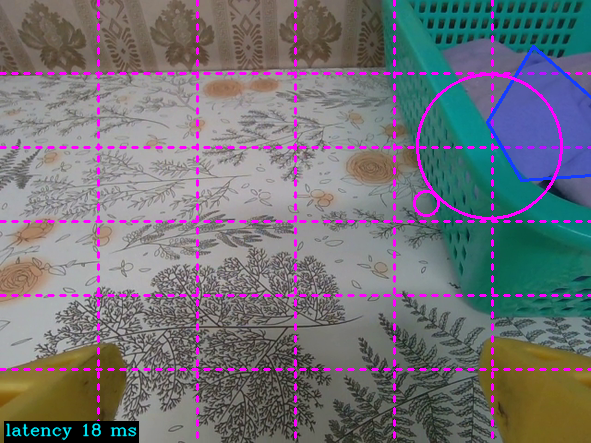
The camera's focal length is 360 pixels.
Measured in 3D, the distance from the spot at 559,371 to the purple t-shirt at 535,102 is 16 centimetres.
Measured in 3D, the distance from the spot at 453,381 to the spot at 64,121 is 36 centimetres.
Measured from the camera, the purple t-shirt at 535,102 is 18 centimetres away.
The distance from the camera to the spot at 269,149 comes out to 29 centimetres.
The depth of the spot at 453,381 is 17 centimetres.
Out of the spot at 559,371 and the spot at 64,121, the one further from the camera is the spot at 64,121.
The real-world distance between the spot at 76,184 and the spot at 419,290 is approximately 25 centimetres.
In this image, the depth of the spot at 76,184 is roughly 26 centimetres.
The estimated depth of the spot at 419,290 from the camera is 20 centimetres.
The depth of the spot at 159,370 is 17 centimetres.
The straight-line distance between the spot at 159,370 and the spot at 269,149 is 18 centimetres.
